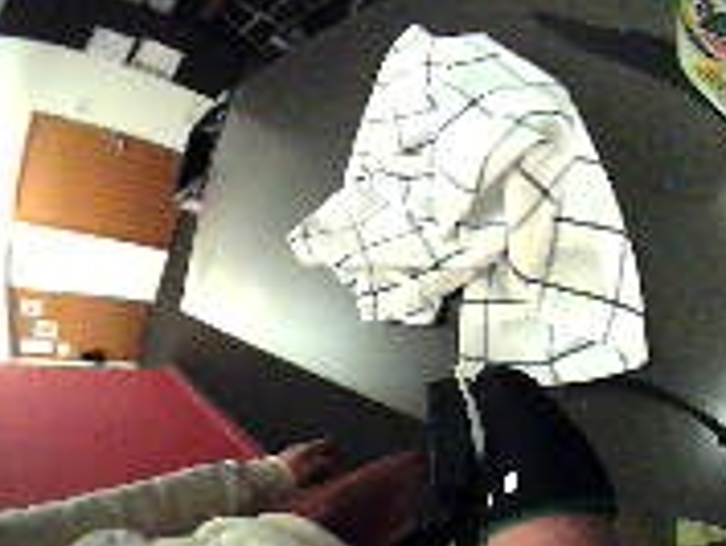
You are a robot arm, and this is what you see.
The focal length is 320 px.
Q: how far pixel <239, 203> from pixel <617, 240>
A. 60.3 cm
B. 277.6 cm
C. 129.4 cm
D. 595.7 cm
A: A
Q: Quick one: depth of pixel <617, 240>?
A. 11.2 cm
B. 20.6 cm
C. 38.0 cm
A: B
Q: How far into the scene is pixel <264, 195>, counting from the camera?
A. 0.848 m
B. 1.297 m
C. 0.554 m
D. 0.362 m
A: C
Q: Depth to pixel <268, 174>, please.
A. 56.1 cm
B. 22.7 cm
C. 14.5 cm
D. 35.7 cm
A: A
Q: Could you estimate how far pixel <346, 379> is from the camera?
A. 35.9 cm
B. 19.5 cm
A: A
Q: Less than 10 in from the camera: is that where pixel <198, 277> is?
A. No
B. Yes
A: A
